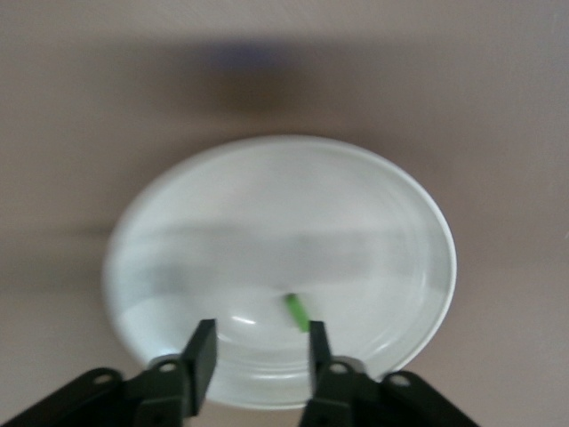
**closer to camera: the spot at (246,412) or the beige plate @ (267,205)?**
the beige plate @ (267,205)

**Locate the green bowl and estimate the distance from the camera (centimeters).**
not found

